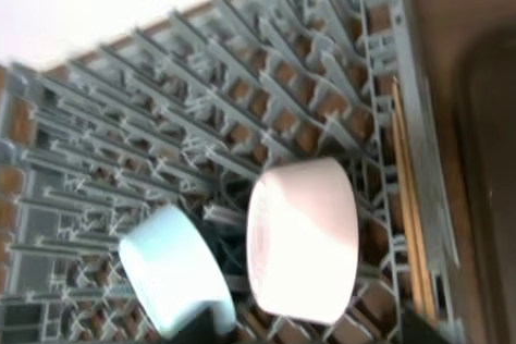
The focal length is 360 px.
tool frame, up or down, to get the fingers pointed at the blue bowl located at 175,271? down
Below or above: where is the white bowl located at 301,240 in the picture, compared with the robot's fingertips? above
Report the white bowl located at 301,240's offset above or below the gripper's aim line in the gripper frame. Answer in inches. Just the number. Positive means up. -1.7
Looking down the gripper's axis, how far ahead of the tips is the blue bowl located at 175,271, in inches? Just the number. 5.3
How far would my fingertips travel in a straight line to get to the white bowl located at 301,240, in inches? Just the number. 4.5
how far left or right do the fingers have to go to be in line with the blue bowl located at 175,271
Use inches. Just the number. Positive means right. -3.6
